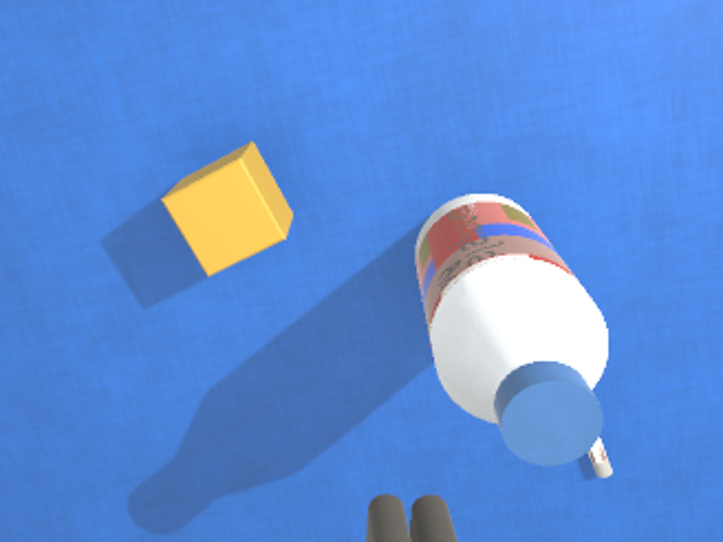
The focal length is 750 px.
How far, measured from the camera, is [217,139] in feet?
1.180

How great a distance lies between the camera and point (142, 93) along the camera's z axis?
352 millimetres

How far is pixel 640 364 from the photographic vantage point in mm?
401

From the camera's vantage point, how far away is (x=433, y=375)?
1.326 feet

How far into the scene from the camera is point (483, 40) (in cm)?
34.5

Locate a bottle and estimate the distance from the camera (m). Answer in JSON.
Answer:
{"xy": [512, 327], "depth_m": 0.252}

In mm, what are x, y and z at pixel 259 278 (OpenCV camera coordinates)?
(-54, 4, 385)

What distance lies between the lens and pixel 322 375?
0.404m

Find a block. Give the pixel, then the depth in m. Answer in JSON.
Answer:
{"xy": [230, 210], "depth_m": 0.329}

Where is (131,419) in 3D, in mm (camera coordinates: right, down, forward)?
(-132, 85, 415)

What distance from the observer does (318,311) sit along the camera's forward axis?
39.1 cm

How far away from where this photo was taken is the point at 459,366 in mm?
264
